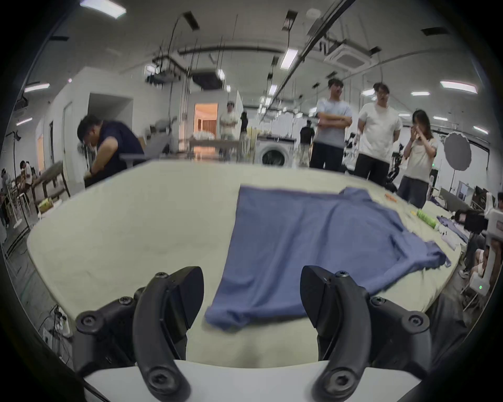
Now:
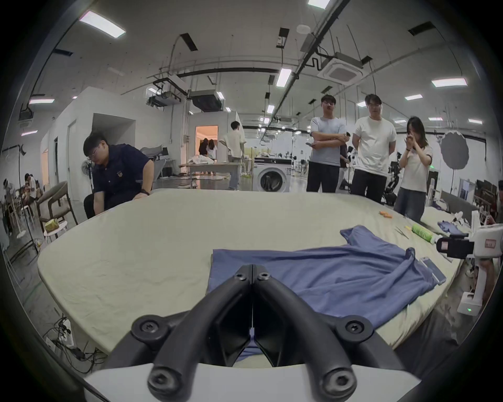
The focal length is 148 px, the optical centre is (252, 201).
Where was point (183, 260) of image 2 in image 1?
[191, 224]
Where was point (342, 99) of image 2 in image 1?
[347, 86]
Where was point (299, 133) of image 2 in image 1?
[300, 115]
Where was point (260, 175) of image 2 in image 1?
[262, 152]
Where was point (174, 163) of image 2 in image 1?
[172, 141]
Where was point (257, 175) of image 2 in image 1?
[259, 152]
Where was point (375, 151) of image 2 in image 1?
[380, 137]
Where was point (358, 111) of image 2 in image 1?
[362, 99]
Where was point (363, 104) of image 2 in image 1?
[369, 92]
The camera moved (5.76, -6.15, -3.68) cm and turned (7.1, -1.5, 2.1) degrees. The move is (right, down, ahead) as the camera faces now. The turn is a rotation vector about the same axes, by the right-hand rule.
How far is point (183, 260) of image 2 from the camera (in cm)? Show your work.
Match in image 1: (191, 224)
Lens distortion: too large to triangulate
Depth by eye ≈ 36.6 cm
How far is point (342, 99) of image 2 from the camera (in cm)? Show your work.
Match in image 1: (347, 86)
Lens distortion: too large to triangulate
Depth by eye ≈ 554.4 cm
